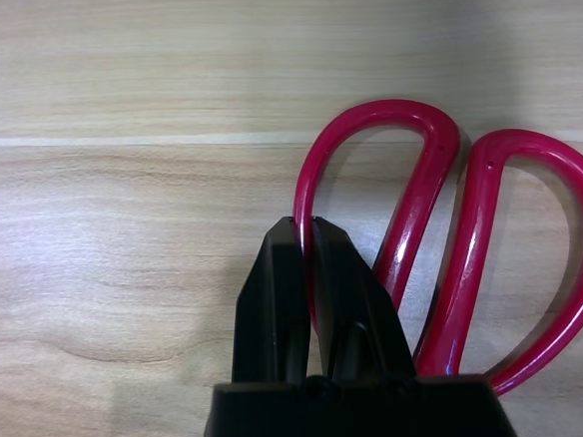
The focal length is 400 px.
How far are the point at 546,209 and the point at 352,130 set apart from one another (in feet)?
0.230

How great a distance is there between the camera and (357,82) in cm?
13.9

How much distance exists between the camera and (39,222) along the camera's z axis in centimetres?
14.8

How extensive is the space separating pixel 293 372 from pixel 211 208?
0.248 feet

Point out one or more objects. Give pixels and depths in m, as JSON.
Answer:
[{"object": "scissors", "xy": [471, 241], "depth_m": 0.124}]

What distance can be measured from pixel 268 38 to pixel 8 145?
0.356 ft

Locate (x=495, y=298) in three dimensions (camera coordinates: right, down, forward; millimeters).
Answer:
(70, 28, 134)

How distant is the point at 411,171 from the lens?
130mm

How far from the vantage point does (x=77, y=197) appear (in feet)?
0.482

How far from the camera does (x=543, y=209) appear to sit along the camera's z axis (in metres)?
0.131

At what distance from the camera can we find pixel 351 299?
0.092 metres

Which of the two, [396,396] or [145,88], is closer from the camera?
[396,396]

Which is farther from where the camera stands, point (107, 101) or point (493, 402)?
point (107, 101)

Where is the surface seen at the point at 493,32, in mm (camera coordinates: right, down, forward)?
(68, -63, 133)

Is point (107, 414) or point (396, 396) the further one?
point (107, 414)

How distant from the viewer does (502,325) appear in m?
0.132

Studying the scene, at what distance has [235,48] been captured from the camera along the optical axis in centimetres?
14.3

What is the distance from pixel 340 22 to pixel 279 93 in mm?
33
